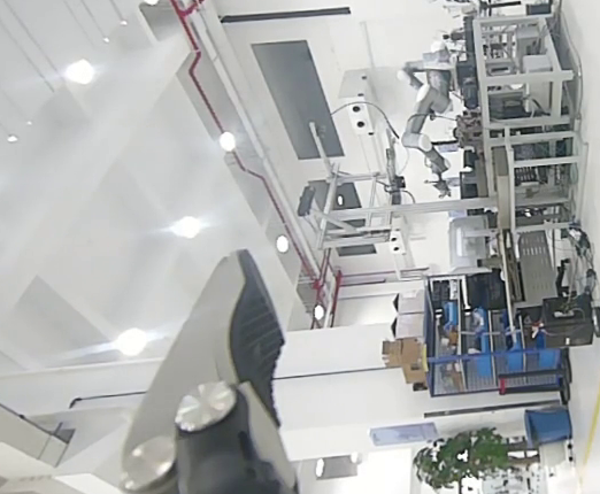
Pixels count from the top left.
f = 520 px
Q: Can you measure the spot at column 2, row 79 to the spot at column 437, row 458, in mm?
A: My estimate is 5187 millimeters.
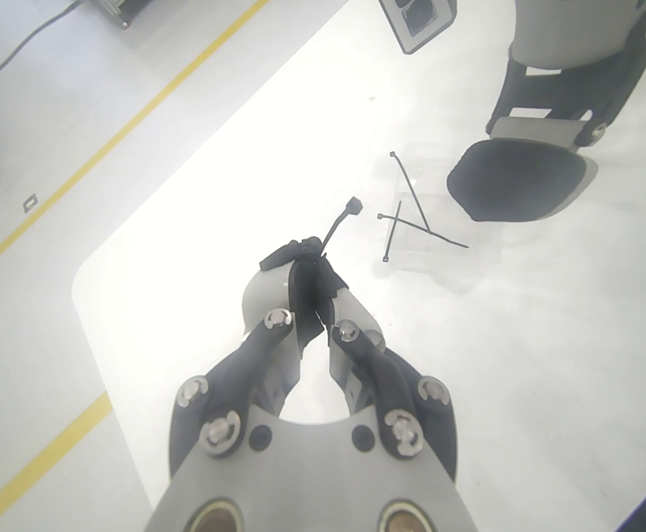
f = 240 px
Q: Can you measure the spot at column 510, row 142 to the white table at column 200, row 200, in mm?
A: My estimate is 376 millimeters.
